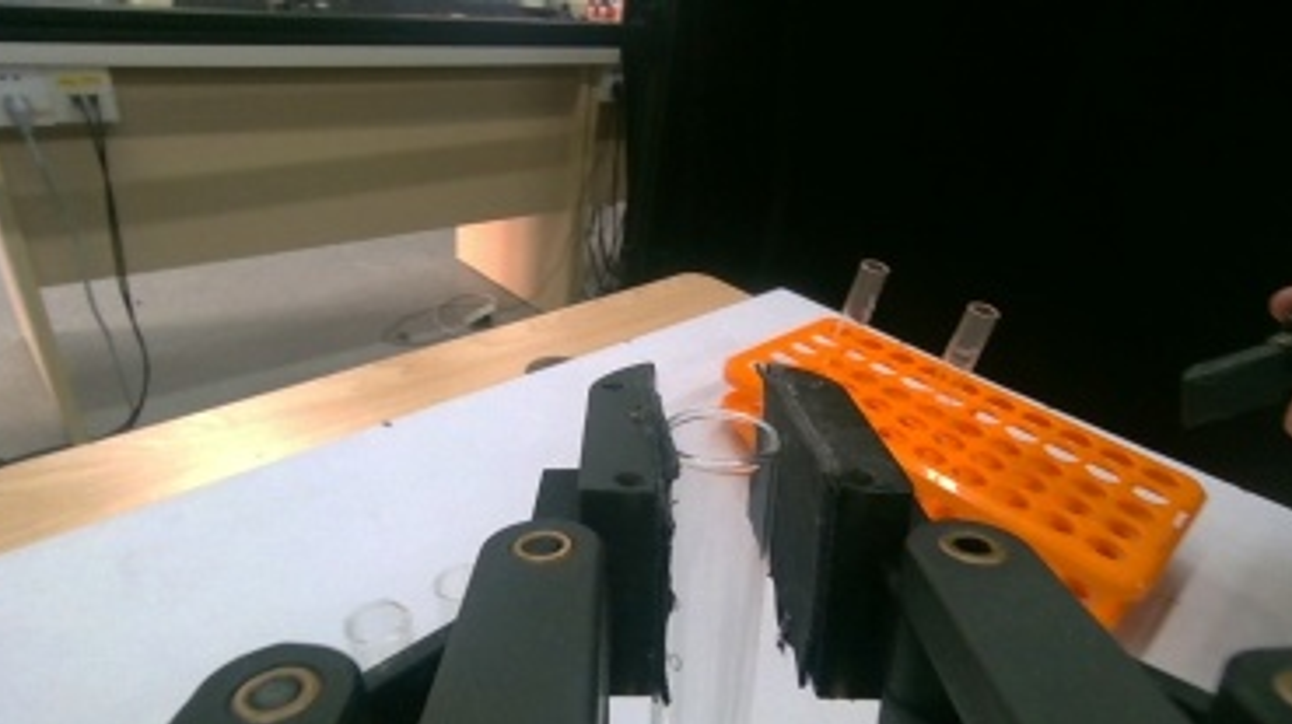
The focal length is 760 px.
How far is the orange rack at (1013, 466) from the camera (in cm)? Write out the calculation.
Real size ≈ 24.3 cm
Edge pixels: (779, 335), (1166, 561)
Size in the image = √((1166 − 779)² + (561 − 335)²) = 448 px
Depth = focal length × real size ÷ size in the image = 760 × 24.3 ÷ 448 = 41.2 cm
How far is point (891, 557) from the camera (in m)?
0.080
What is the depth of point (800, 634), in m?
0.089
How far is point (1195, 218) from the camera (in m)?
0.895
